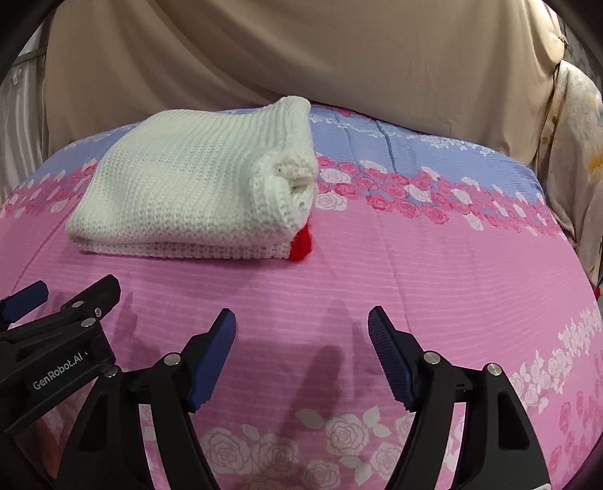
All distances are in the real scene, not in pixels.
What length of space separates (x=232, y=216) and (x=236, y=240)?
15 millimetres

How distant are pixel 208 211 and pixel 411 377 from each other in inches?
5.57

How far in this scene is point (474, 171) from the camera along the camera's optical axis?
0.356 meters

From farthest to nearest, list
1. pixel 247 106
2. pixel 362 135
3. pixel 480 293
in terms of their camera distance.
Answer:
pixel 247 106, pixel 362 135, pixel 480 293

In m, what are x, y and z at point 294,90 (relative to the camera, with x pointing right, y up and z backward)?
(-0.021, 0.357, -0.419)

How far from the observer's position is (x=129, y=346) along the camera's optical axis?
11.7 cm

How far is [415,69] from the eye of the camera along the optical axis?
1.087 ft

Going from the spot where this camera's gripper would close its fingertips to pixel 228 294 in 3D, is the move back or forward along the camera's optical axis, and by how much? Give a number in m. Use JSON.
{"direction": "forward", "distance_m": 0.026}

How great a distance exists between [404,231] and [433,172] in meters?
0.183

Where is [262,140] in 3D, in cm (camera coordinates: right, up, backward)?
(-3.4, 9.3, -17.4)

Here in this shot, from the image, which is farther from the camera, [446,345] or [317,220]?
[317,220]

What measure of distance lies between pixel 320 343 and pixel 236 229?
0.285ft

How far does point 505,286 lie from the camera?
0.186 metres

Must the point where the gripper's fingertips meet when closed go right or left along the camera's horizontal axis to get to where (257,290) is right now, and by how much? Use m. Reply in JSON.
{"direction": "left", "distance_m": 0.033}

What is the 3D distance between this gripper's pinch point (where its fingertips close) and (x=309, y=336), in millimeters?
19

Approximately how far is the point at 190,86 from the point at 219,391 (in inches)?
23.15

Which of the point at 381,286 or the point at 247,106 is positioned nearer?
the point at 381,286

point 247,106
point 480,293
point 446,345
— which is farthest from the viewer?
point 247,106

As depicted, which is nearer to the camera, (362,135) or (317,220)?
(317,220)

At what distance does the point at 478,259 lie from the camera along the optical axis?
207 millimetres

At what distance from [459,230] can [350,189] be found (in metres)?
0.142

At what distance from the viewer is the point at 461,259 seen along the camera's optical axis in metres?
0.203

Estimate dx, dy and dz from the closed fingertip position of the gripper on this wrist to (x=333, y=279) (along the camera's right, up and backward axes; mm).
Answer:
(21, 19, -42)

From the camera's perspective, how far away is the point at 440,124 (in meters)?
0.421

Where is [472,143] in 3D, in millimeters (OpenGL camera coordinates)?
(393, 260, -399)

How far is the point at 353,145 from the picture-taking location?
341mm

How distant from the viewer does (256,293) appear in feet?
0.519
